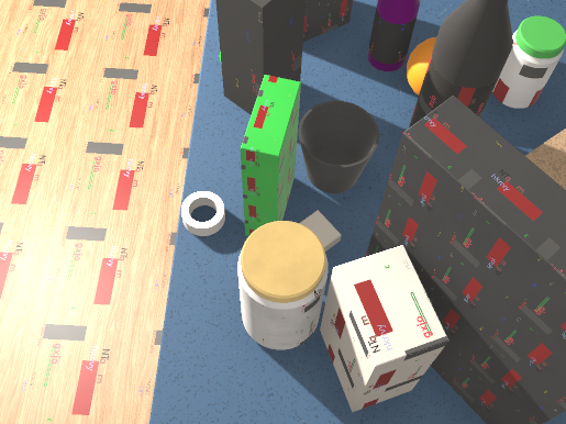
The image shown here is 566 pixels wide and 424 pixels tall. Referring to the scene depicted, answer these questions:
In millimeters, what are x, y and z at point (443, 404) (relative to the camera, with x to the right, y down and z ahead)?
(165, 199, 699)

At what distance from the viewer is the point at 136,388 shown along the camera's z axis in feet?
4.99

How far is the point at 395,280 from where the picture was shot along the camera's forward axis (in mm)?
583

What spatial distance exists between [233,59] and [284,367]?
356 millimetres

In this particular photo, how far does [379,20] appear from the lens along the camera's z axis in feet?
2.77

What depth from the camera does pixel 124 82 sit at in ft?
6.33

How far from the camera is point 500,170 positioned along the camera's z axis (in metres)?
0.48

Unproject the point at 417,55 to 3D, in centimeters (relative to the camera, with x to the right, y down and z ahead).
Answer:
(16.6, -19.4, 84.2)

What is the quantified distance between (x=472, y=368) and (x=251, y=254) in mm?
236

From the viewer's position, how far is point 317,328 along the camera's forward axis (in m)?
0.73

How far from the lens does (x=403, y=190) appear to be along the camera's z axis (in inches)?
21.46

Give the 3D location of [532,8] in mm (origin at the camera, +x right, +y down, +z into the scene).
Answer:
(359, -293, 972)

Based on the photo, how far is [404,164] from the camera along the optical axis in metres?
0.52

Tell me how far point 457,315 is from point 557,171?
0.31m

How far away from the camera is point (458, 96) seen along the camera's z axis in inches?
28.41

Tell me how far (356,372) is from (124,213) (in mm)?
1212
